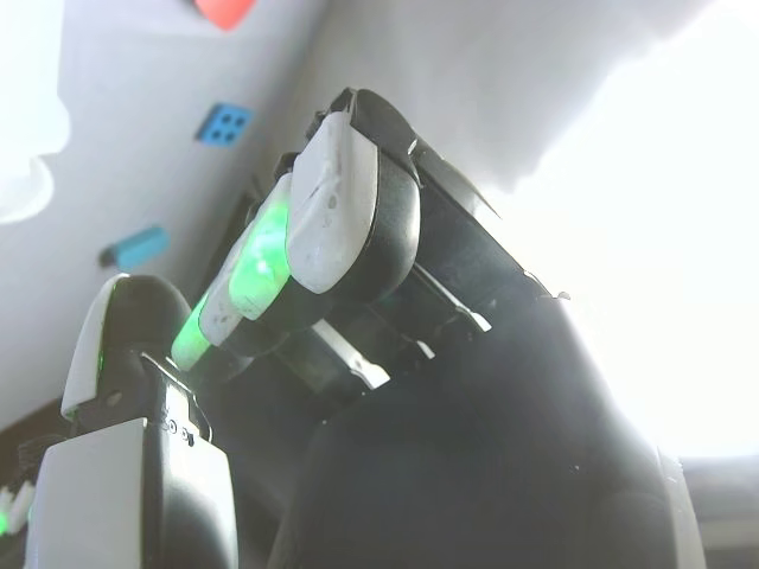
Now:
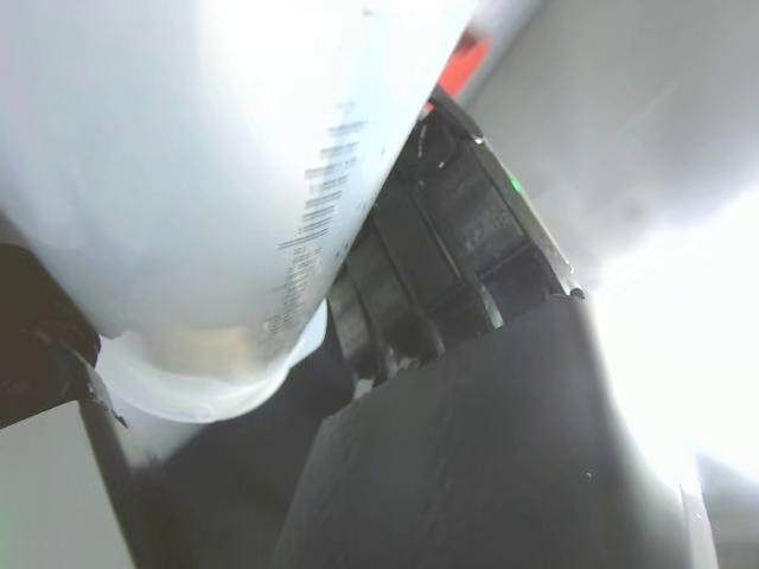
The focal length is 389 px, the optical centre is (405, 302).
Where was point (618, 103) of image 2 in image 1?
[432, 70]
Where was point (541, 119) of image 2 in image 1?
[376, 85]
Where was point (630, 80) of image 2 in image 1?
[438, 49]
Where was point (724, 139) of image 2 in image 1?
[519, 100]
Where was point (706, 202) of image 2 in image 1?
[516, 158]
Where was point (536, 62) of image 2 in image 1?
[364, 34]
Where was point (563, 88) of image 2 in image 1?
[389, 57]
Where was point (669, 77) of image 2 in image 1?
[468, 47]
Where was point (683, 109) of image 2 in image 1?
[483, 75]
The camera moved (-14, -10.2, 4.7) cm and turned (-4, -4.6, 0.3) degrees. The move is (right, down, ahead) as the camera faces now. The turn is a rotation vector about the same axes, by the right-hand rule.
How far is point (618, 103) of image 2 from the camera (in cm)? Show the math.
Same point in image 1: (432, 70)
Lens distortion: small
Without the rotation = (432, 70) rotated by (4, 4.6, -0.3) degrees = (464, 29)
Shift in x = 464 − 618 = -154 px
Pixels from centre = 464 − 405 = 59 px
Depth = (focal length × move right − pixels from centre × move ahead) ÷ shift = (389 × (-14) − 59 × 4.7) ÷ (-154) = (-5446 − 277.3) ÷ (-154) = -5723.3 ÷ (-154) = 37.2 cm
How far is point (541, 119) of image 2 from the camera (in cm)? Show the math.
Same point in image 1: (376, 85)
Lens distortion: small
Without the rotation = (376, 85) rotated by (4, 4.6, -0.3) degrees = (405, 49)
Shift in x = 405 − 541 = -136 px
Pixels from centre = 405 − 405 = 0 px
Depth = (focal length × move right − pixels from centre × move ahead) ÷ shift = (389 × (-14) − 0 × 4.7) ÷ (-136) = (-5446 − 0) ÷ (-136) = -5446 ÷ (-136) = 40.0 cm
